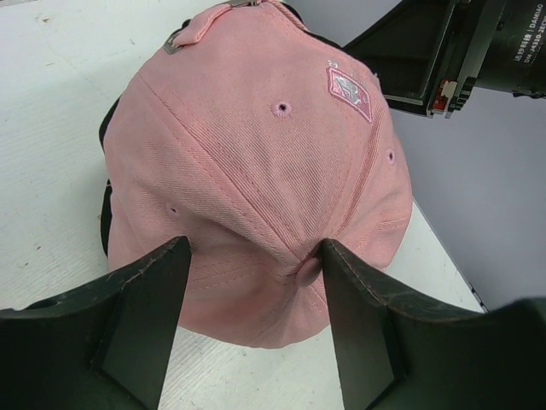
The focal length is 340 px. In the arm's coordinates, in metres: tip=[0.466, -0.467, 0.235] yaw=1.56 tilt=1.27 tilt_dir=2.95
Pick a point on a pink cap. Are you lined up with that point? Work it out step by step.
Pink cap: pixel (252, 147)
Where the gripper would land if it went straight down: (254, 245)
Gap right in the picture ≈ -0.014 m
Gap up in the picture ≈ 0.033 m
Picture right, in the arm's axes = (cos(yaw), sin(yaw)) = (cos(1.56), sin(1.56)) = (0.011, 1.000)
Picture up, in the arm's axes = (-sin(yaw), cos(yaw)) = (-1.000, 0.011)
Move = gap right * picture right + gap up * picture up = -0.014 * (0.011, 1.000) + 0.033 * (-1.000, 0.011) = (-0.033, -0.014) m
Target = tip + move = (0.466, -0.467) + (-0.033, -0.014) = (0.433, -0.481) m
Length of the move = sqrt((-0.033)^2 + (-0.014)^2) = 0.036 m
Lined up (within 0.02 m)? 0.036 >= 0.02, so no
